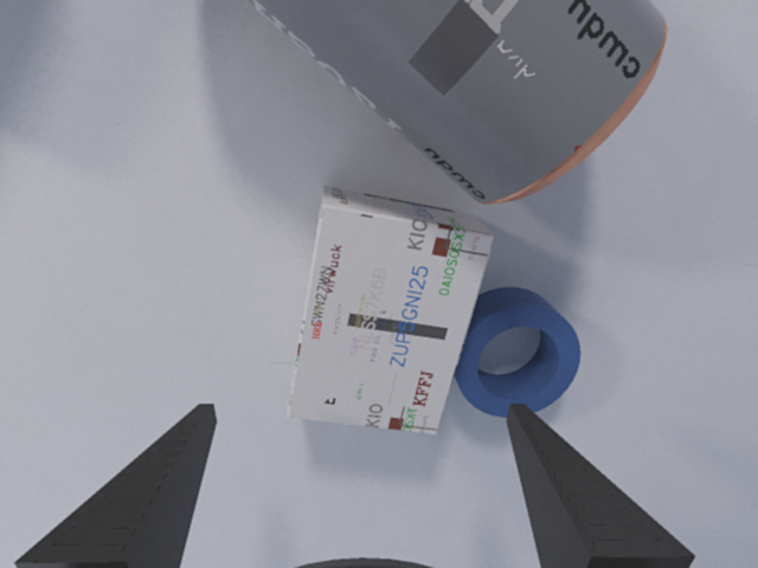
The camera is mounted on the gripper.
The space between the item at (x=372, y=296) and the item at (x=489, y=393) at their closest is 0.004m.
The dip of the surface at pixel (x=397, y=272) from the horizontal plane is 0°.
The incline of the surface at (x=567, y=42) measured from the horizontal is 6°.
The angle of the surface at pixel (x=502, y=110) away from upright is 65°.
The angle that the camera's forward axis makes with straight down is 21°.
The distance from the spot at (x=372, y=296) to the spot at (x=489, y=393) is 0.069m.
